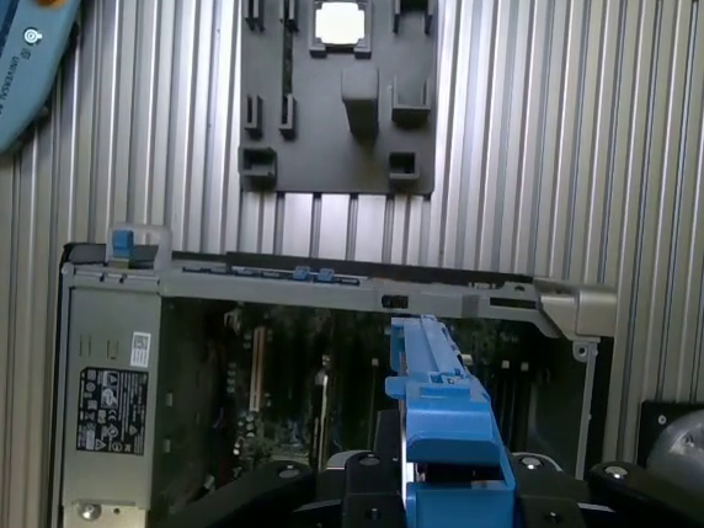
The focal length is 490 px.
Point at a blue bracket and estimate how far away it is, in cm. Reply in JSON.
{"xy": [463, 520], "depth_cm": 10.0}
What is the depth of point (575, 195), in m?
0.54
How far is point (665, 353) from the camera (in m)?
0.55
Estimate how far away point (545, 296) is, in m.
0.38
